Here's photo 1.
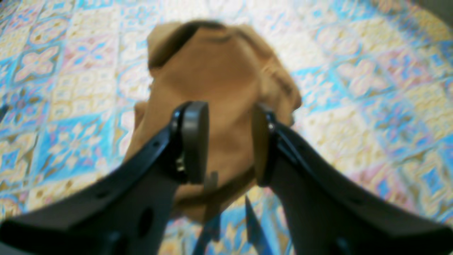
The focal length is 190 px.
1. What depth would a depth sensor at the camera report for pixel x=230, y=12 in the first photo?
15.7 in
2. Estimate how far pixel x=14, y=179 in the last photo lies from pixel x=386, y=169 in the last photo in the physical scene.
18.2 in
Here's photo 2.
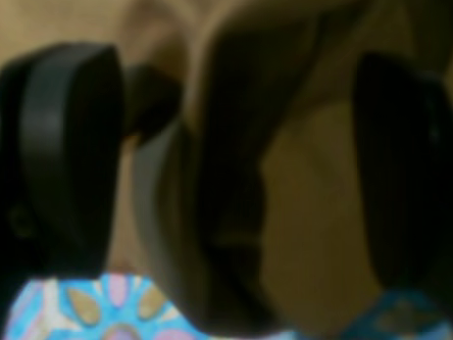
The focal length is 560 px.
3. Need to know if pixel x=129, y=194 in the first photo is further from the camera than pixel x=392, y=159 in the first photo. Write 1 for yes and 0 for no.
0
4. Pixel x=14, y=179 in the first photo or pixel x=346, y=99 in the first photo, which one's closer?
pixel x=14, y=179 in the first photo
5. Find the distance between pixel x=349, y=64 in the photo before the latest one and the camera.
13.3 in
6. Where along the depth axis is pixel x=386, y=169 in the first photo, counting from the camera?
9.7 in
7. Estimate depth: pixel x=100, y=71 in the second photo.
3.8 in
